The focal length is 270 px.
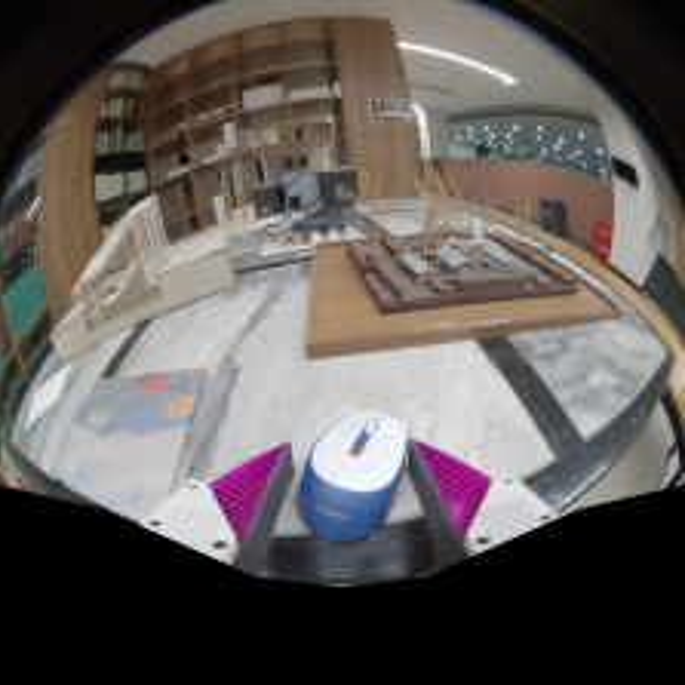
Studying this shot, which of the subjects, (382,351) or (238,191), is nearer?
(382,351)

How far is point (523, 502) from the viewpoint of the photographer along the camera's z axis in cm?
6.9

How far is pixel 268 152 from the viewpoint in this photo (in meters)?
2.388

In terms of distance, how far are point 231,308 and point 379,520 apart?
41.5 centimetres

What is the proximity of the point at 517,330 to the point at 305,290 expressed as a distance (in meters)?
0.353

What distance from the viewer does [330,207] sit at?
654mm

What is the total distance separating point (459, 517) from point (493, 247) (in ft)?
1.711

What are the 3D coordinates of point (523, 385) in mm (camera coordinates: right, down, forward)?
(194, 46, 237)

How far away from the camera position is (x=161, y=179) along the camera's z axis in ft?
7.394

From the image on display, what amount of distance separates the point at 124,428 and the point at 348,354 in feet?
0.971

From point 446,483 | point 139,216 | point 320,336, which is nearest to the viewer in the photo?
point 446,483

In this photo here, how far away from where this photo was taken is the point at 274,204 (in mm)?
705

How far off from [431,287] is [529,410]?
22.3 cm

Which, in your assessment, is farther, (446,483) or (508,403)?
(508,403)

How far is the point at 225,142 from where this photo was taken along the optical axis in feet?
6.612

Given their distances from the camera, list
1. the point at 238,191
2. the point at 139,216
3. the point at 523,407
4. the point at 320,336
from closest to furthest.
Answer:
the point at 523,407, the point at 320,336, the point at 139,216, the point at 238,191

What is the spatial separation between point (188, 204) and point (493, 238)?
4.163 metres

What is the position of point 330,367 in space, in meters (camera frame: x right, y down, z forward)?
(-0.014, 0.027, 0.296)

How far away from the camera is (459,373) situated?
0.267 m

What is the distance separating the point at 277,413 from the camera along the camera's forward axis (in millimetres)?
247

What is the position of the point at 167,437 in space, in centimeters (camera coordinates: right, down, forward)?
(-18.1, 9.8, 22.1)

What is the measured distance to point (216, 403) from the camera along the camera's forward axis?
261 mm

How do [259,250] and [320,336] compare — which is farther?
[259,250]
